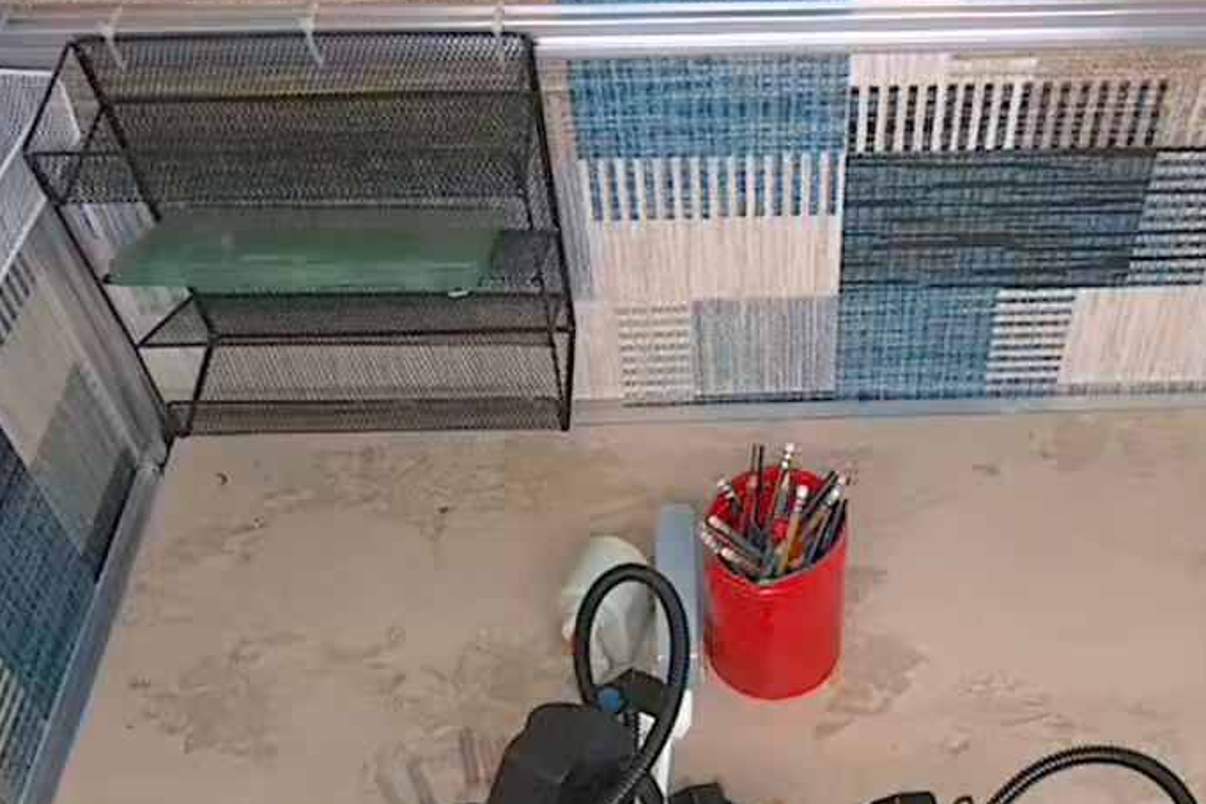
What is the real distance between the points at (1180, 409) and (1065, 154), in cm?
29.2
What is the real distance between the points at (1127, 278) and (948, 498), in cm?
25.1
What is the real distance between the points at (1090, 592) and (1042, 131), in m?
0.371
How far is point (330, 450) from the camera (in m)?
1.214
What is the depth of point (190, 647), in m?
1.086
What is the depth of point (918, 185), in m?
1.096
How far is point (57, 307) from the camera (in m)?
1.115
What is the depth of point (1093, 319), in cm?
121.3
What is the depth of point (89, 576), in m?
1.167
